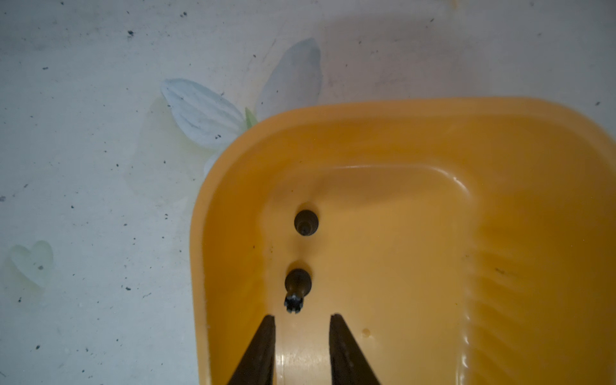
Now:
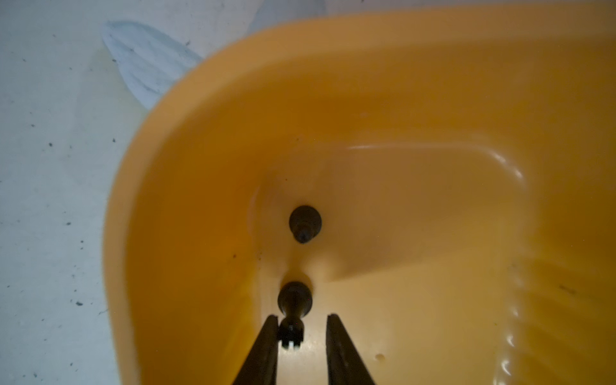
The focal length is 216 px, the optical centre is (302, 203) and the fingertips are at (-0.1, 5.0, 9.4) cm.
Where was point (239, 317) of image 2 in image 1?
[255, 297]
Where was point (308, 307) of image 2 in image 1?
[308, 289]
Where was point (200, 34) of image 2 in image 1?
[231, 88]
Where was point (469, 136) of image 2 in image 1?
[424, 159]
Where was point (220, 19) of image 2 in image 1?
[246, 77]
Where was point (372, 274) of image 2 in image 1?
[358, 261]
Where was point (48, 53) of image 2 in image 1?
[121, 100]
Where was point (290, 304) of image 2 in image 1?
[294, 282]
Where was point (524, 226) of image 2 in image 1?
[471, 226]
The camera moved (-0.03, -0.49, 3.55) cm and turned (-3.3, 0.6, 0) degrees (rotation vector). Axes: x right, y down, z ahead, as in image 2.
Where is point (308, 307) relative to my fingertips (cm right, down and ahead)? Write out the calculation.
In image 1: (308, 289)
Lens distortion: small
Without the rotation = (308, 289) rotated by (3.3, -0.6, 0) degrees = (306, 275)
Disparity in y = 275 - 307 = -32 px
Pixels from centre = 275 - 203 = 72 px
Depth = (focal length * move down - pixels from centre * move ahead) / disparity = (216 * (-0.49) - 72 * 3.55) / (-32) = (-105.84 - 255.6) / (-32) = -361.44 / (-32) = 11.3 cm
Right of the camera: about 0.4 cm
Down from the camera: about 5.1 cm
From the fingertips = (right, down, depth) - fingertips = (0.4, 5.1, 11.3) - (-0.1, 5.0, 9.4) = (0.5, 0.1, 1.9) cm
Between the fingers? no
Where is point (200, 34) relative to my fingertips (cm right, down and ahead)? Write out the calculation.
In image 1: (231, 88)
Lens distortion: small
Without the rotation = (231, 88) rotated by (3.3, -0.6, 0) degrees = (226, 71)
Disparity in y = 71 - 34 = 37 px
Pixels from centre = 71 - 203 = -132 px
Depth = (focal length * move down - pixels from centre * move ahead) / disparity = (216 * (-0.49) - (-132) * 3.55) / 37 = (-105.84 - (-468.6)) / 37 = 362.76 / 37 = 9.8 cm
Right of the camera: about -4.6 cm
Down from the camera: about -7.2 cm
From the fingertips = (right, down, depth) - fingertips = (-4.6, -7.2, 9.8) - (-0.1, 5.0, 9.4) = (-4.5, -12.2, 0.4) cm
Between the fingers? no
